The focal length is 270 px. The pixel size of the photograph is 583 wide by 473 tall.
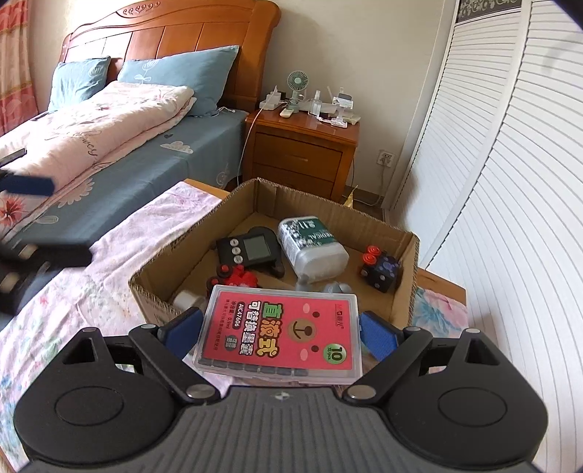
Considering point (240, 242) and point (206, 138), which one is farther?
point (206, 138)

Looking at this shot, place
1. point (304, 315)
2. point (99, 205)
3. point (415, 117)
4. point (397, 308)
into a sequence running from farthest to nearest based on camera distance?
point (415, 117)
point (99, 205)
point (397, 308)
point (304, 315)

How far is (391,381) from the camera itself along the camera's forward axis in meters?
0.06

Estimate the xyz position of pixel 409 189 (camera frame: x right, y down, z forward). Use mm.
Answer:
(588, -237, 1258)

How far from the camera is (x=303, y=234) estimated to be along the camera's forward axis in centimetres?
33.6

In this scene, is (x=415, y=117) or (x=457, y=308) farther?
(x=415, y=117)

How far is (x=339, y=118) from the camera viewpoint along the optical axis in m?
1.16

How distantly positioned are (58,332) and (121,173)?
566 millimetres

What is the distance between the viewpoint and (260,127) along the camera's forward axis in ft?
3.49

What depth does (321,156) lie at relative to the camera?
1.09m

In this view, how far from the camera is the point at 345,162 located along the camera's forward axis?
42.76 inches

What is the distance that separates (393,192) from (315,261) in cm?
132.8

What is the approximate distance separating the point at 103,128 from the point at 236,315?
841mm

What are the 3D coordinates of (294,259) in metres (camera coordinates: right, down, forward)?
(0.004, 0.028, 0.324)

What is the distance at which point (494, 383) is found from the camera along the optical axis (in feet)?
0.15

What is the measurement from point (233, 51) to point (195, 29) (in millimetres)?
306

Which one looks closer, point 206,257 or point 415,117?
point 206,257

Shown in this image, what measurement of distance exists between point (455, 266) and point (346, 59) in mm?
1097

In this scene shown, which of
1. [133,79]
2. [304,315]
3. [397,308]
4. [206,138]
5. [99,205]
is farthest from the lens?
[133,79]

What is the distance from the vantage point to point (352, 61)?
1.13 meters

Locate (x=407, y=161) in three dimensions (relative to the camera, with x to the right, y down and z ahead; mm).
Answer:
(628, -409, 1353)

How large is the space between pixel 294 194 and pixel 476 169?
51.8 cm

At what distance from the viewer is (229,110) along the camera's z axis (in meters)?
1.14
